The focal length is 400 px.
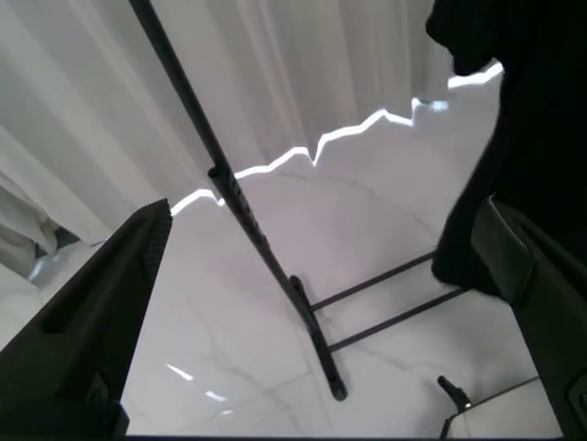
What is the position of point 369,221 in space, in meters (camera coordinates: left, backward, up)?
(-0.264, -1.384, -0.003)

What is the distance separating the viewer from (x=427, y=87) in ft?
5.120

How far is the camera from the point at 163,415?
1.152 m

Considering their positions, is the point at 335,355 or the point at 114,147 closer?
the point at 335,355

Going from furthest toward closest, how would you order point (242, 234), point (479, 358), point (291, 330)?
1. point (242, 234)
2. point (291, 330)
3. point (479, 358)

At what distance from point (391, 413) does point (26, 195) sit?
1.361 meters

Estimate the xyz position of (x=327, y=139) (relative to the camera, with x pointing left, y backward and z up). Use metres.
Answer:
(-0.136, -1.624, 0.330)

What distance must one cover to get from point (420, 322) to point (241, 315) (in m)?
0.551

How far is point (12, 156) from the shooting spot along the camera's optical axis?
1204 mm

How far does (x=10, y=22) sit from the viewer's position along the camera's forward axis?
0.967 m

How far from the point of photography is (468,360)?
1061 millimetres

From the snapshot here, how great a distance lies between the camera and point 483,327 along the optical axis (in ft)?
3.608

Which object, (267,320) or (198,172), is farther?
(198,172)

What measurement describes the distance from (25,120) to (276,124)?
81.4 centimetres

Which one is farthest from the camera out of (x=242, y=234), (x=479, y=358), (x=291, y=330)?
(x=242, y=234)

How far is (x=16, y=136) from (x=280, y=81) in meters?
0.841

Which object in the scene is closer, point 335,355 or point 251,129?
point 335,355

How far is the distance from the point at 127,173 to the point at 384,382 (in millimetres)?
1099

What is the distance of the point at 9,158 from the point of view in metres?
1.204

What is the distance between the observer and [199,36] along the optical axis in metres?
1.173

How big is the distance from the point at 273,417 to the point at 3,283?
1154 mm

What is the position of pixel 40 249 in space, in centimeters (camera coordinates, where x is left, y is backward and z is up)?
(102.8, -159.8, -11.7)

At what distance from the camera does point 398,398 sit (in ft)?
3.435
